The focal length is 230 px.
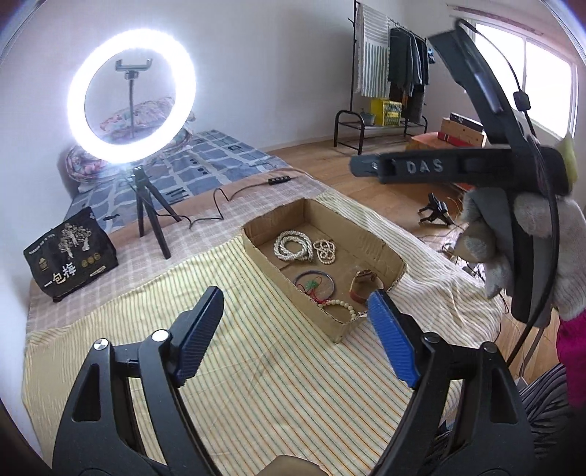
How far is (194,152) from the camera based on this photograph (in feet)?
3.35

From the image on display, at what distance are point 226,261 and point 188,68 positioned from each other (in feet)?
1.23

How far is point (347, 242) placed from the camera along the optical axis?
430mm

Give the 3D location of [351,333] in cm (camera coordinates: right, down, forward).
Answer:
(8.4, 15.1, 30.1)

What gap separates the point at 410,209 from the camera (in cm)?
117.5

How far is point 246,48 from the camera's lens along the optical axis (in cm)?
124.5

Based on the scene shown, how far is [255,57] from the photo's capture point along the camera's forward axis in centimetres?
133.1

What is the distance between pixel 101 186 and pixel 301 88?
1.72m

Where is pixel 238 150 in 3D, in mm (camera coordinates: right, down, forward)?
(-266, -387, 1018)

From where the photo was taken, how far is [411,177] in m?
0.11

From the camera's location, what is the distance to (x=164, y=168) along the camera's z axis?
87.4 centimetres

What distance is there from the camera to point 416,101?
74.09 inches

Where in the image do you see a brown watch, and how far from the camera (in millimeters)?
[363, 284], 359 millimeters

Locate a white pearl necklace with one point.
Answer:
(293,246)

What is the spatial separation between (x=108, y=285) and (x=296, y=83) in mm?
1961

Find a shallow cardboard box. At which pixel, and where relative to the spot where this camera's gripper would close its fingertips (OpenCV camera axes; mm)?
(390,256), offset (166, 9, 230)

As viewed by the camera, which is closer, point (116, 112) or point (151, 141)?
point (151, 141)

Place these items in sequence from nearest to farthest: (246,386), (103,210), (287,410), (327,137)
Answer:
(287,410) < (246,386) < (103,210) < (327,137)

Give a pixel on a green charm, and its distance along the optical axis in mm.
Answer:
(315, 284), 367 mm

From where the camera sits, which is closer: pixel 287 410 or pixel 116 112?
pixel 287 410

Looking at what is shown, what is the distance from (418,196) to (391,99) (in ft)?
4.81
